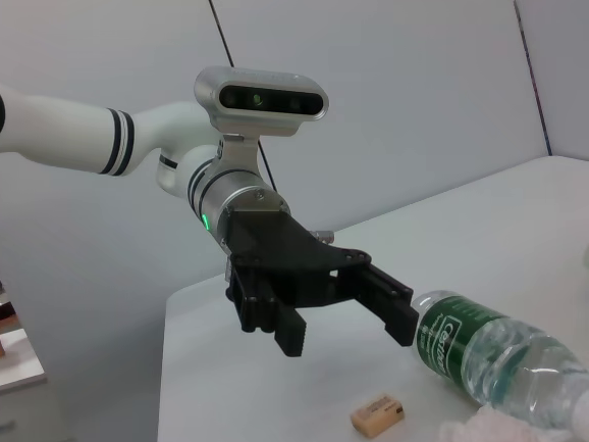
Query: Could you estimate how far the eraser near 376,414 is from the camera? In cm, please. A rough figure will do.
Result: 43
